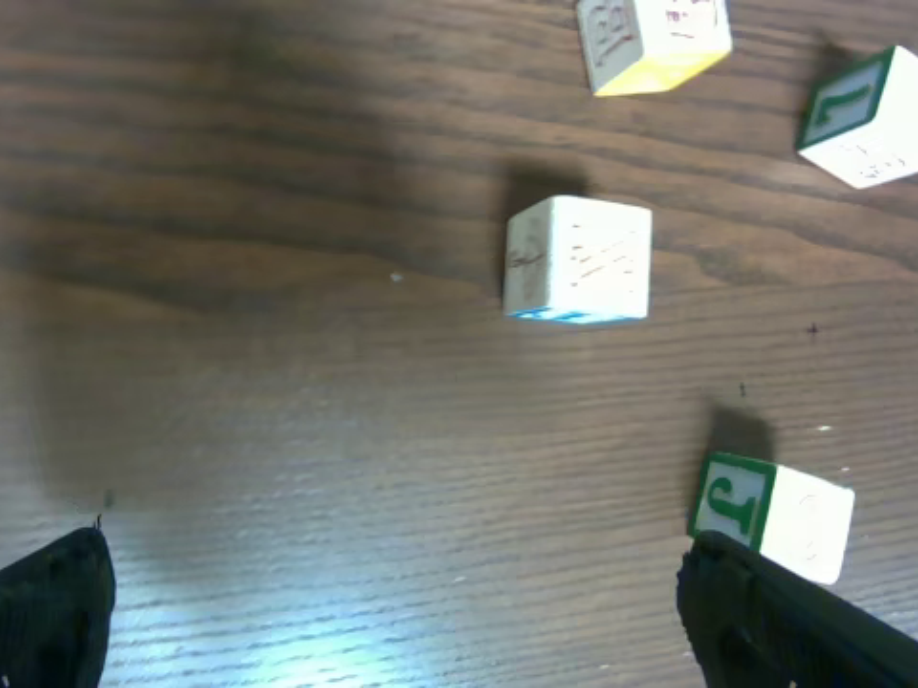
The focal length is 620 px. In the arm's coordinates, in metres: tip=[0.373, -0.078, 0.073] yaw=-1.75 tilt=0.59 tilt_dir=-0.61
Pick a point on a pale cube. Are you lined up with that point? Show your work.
Pale cube: pixel (876, 134)
Spot straight below the gripper: (315, 486)
Gap right in the image ≈ 0.173 m
Gap up in the image ≈ 0.111 m
Image right, in the arm's axes = (cos(yaw), sin(yaw)) = (cos(-1.75), sin(-1.75)) = (-0.178, -0.984)
Image up, in the arm's axes = (-sin(yaw), cos(yaw)) = (0.984, -0.178)
Move = gap right × image right + gap up × image up = 0.173 × (-0.178, -0.984) + 0.111 × (0.984, -0.178) = (0.078, -0.190) m
New position = tip + move = (0.373, -0.078) + (0.078, -0.190) = (0.451, -0.268) m
Length of the move = √(0.078² + (-0.190)²) = 0.205 m
Lined up (within 0.02 m)? 0.205 ≥ 0.02, so no
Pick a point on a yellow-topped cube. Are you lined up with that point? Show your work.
Yellow-topped cube: pixel (655, 41)
Spot straight below the gripper: (315, 486)
Gap right in the image ≈ 0.087 m
Gap up in the image ≈ 0.126 m
Image right, in the arm's axes = (cos(yaw), sin(yaw)) = (cos(-1.75), sin(-1.75)) = (-0.178, -0.984)
Image up, in the arm's axes = (-sin(yaw), cos(yaw)) = (0.984, -0.178)
Move = gap right × image right + gap up × image up = 0.087 × (-0.178, -0.984) + 0.126 × (0.984, -0.178) = (0.108, -0.108) m
New position = tip + move = (0.373, -0.078) + (0.108, -0.108) = (0.481, -0.186) m
Length of the move = √(0.108² + (-0.108)²) = 0.153 m
Lined up (within 0.02 m)? 0.153 ≥ 0.02, so no
